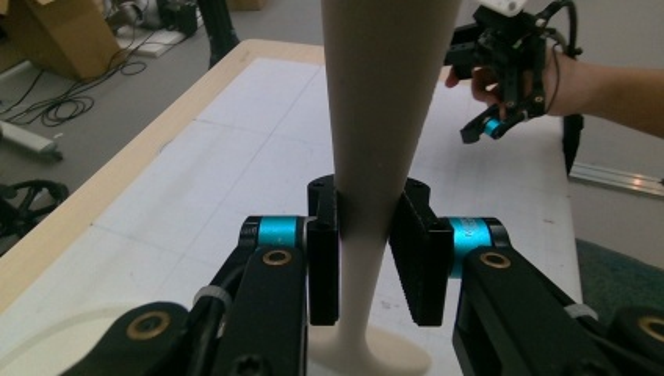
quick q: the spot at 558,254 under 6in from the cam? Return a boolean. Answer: false
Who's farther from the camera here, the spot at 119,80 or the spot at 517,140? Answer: the spot at 119,80
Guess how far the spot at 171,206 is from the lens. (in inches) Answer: 15.7in
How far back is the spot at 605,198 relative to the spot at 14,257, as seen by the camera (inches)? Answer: 31.4in
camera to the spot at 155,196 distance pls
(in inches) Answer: 16.1in
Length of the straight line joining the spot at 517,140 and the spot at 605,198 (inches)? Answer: 39.9in
